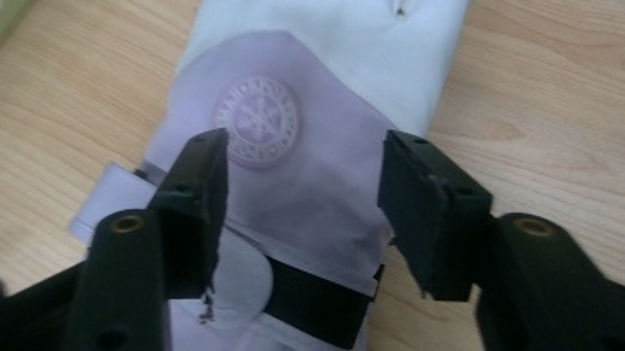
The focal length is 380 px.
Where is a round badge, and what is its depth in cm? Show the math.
Location: (257, 111)
Endpoints: (257, 76), (257, 166)
Size in pixels = 166 - 76 = 90 px
Actual size ~ 2.6 cm
Distance = focal length * actual size / size in pixels = 380 * 2.6 / 90 = 11.0 cm
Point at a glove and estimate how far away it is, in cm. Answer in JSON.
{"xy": [315, 63], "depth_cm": 11.4}
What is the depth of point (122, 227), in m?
0.066
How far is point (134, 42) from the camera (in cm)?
23.0
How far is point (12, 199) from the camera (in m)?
0.209
